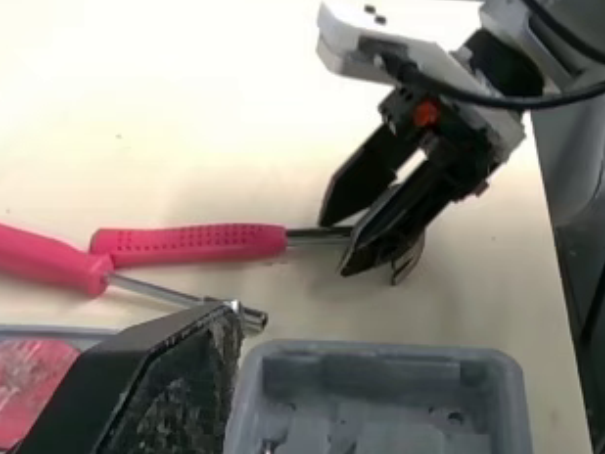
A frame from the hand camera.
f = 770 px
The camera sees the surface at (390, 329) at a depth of 36.0 cm.
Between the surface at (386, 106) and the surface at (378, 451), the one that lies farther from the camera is the surface at (386, 106).
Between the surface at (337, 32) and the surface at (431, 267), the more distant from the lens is the surface at (431, 267).
